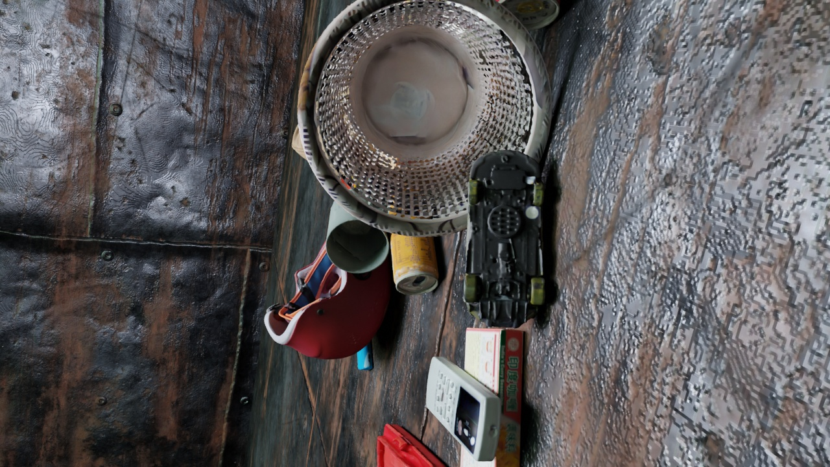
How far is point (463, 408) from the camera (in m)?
0.566
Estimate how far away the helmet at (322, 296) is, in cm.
95.0
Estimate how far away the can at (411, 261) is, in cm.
79.0
